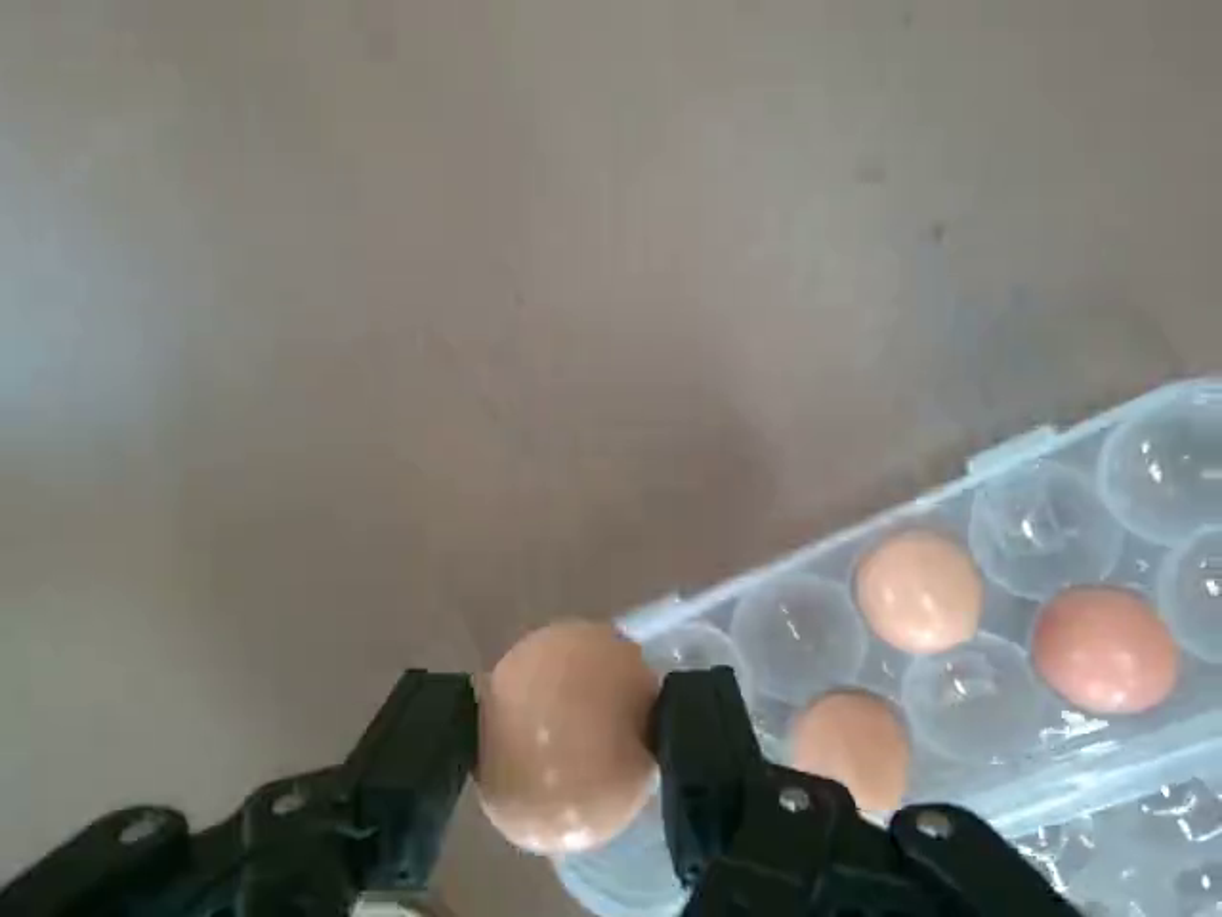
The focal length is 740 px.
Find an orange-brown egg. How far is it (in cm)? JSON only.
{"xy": [850, 736], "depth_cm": 26.8}
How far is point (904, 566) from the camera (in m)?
0.253
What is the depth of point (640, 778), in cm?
13.3
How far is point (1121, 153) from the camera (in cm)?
26.8
